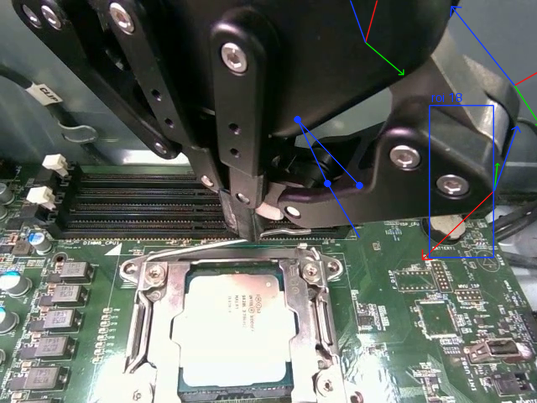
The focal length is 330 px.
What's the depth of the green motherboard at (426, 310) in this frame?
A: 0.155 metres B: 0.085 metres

A

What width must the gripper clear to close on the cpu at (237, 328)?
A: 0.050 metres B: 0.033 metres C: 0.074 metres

A

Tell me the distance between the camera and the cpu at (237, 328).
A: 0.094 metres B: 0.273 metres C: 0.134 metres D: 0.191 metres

C

